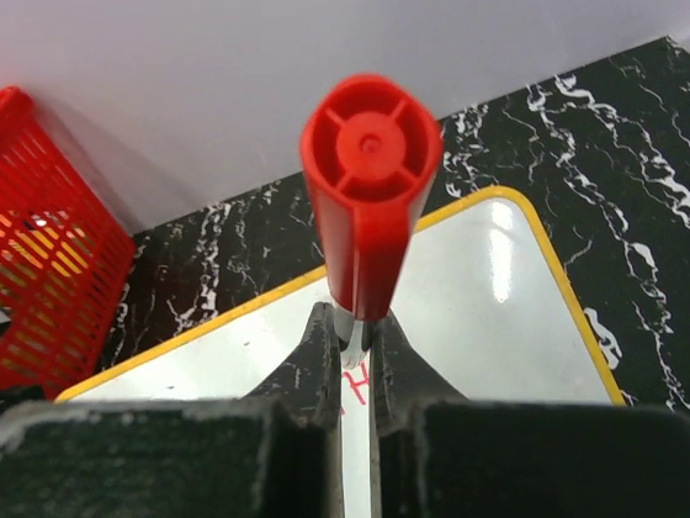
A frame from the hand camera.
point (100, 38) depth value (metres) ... 0.510
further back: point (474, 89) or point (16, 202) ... point (474, 89)
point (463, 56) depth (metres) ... 0.543
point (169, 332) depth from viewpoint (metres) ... 0.552
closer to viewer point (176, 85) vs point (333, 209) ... point (333, 209)
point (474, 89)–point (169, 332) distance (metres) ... 0.457
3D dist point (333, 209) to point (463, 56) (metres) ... 0.554
